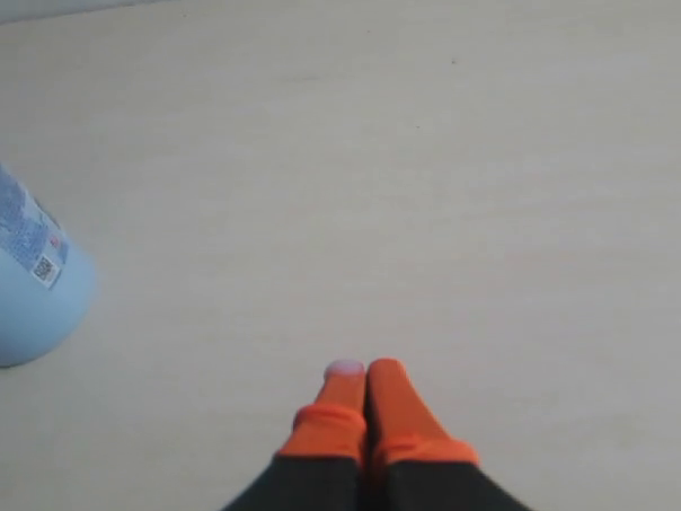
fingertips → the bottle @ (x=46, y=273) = 24.5cm.
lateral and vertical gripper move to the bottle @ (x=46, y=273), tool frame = Left: 16.5cm, down: 4.3cm.
